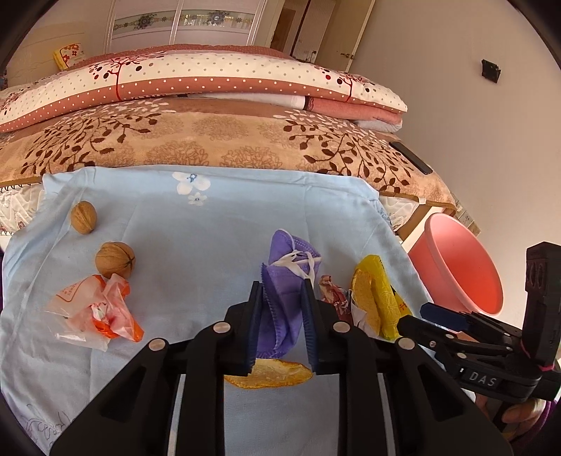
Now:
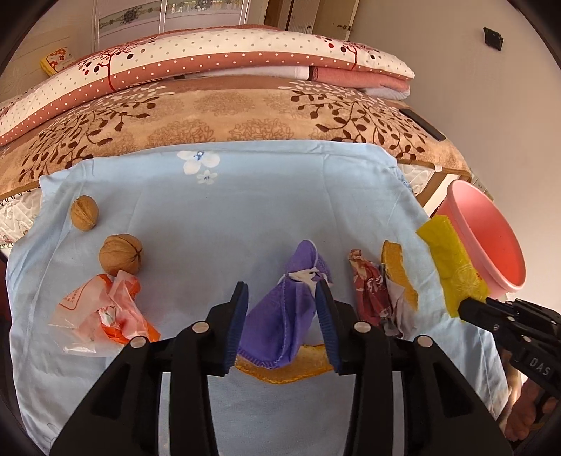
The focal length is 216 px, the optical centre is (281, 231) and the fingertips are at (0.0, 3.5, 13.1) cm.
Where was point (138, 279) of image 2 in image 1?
[129, 283]
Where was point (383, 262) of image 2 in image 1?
[350, 288]
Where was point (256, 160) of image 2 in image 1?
[243, 187]
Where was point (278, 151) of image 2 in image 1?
[265, 179]
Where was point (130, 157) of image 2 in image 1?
[130, 171]
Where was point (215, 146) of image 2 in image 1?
[207, 170]
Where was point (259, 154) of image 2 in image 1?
[247, 182]
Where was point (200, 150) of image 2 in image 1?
[193, 173]
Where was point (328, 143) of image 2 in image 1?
[312, 175]
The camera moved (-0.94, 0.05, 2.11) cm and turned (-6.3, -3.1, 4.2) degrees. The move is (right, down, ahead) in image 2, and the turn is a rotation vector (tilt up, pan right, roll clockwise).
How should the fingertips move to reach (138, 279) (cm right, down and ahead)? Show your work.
Same point in image 1: (129, 283)
Lens distortion: too large to triangulate
Depth ≈ 13.8 cm
Right of the camera ≈ -11.0 cm
Down from the camera ≈ 3.7 cm
Offset = (right, down, depth) − fingertips = (-11.0, 3.7, 13.8) − (0.0, 3.5, 13.1) = (-11.0, 0.2, 0.7) cm
Between the fingers? no
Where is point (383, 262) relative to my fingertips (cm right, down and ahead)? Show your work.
Same point in image 1: (350, 288)
Lens distortion: too large to triangulate
Depth ≈ 17.5 cm
Right of the camera ≈ 9.0 cm
Down from the camera ≈ 2.8 cm
Offset = (right, down, depth) − fingertips = (9.0, 2.8, 17.5) − (0.0, 3.5, 13.1) = (9.0, -0.7, 4.4) cm
Between the fingers? no
